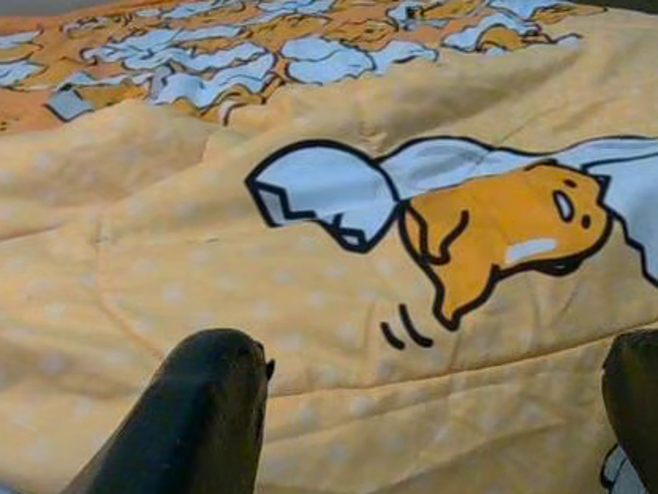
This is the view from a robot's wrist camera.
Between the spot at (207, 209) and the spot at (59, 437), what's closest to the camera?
the spot at (59, 437)
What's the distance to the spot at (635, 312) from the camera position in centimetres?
approximately 38.9 cm
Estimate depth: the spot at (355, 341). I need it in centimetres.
approximately 34.7 cm
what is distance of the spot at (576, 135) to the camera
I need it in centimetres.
approximately 50.7 cm
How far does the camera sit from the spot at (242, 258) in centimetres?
approximately 39.0 cm
